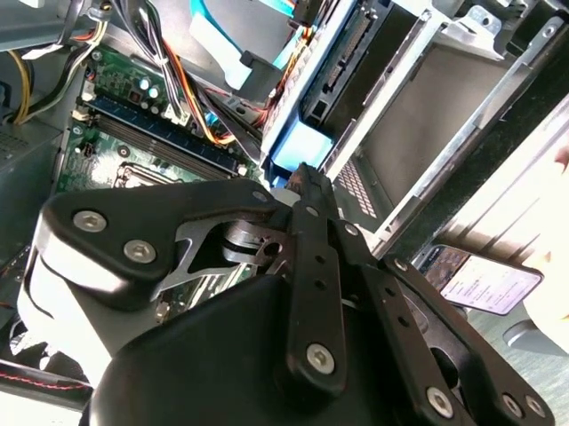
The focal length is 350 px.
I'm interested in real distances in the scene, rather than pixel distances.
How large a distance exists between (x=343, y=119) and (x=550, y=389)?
2.593 metres

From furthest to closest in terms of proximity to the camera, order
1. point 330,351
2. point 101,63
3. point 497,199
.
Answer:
point 497,199
point 101,63
point 330,351

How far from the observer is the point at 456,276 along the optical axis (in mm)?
423

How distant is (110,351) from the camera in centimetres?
6.3

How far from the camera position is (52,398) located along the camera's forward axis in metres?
0.279

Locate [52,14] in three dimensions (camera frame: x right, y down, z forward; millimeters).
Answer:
(-141, -120, 212)

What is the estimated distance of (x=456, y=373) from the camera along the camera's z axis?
9.4 cm

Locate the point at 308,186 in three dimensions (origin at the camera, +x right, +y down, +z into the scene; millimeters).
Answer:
(10, -10, 142)

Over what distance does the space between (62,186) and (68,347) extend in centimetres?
33.5

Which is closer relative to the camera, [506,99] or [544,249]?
[506,99]

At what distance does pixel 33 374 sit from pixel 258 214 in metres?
0.284

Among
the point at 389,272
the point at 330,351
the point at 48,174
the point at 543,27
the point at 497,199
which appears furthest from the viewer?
the point at 497,199

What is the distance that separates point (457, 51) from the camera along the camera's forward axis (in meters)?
0.240

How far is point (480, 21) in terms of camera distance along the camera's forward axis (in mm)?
153

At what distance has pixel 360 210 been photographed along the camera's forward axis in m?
0.229

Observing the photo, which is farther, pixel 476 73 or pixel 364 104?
pixel 476 73

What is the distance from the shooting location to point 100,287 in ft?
0.225

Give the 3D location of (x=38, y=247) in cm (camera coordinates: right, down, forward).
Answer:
(-5.0, 0.7, 7.1)

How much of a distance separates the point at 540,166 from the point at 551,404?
8.130 feet

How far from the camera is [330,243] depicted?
121mm

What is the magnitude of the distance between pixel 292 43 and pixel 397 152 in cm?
11.2

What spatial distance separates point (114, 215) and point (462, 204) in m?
0.168

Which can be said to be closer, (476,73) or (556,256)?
(476,73)
